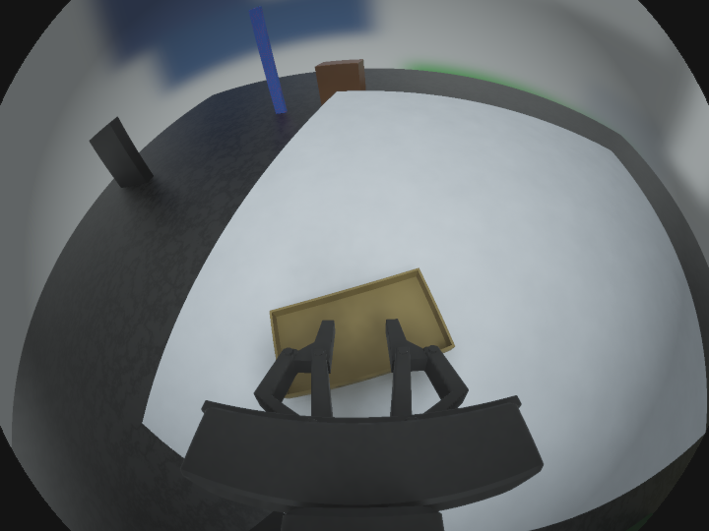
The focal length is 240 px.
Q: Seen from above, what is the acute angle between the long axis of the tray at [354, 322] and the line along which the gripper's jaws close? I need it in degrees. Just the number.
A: 15
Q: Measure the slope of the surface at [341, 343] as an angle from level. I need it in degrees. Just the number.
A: 0
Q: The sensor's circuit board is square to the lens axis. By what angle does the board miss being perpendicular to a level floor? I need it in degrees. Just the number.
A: 57
